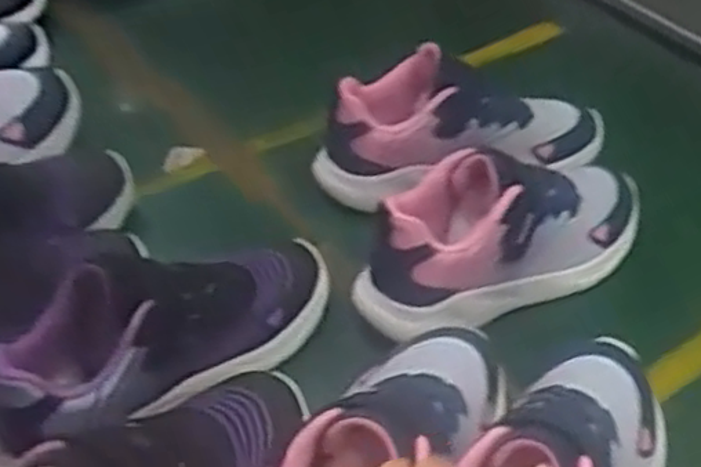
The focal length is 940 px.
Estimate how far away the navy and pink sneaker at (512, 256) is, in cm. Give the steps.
Opposite edges: (352, 292), (638, 190)
True size parallel to the image plane: about 19.4 cm
Apparent size = sqrt((638 - 352)^2 + (292 - 190)^2) = 304 px
Distance from the camera = focal length * true size / apparent size = 940 * 19.4 / 304 = 60.0 cm
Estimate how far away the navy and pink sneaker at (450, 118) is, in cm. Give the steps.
Opposite edges: (313, 177), (599, 113)
True size parallel to the image plane: about 20.8 cm
Apparent size = sqrt((599 - 313)^2 + (177 - 113)^2) = 293 px
Distance from the camera = focal length * true size / apparent size = 940 * 20.8 / 293 = 66.7 cm
